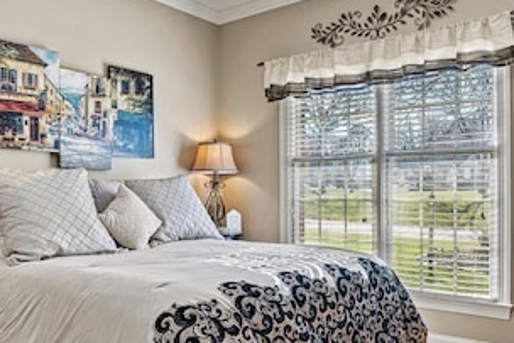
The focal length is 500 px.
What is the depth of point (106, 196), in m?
3.270
